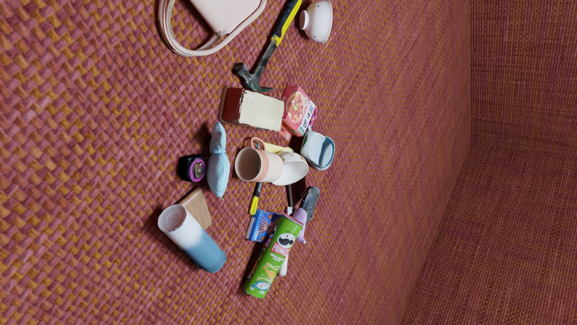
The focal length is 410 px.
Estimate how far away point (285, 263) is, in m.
1.26
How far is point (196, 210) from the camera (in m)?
0.91
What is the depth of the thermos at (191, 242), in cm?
89.9
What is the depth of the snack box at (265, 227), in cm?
117.8
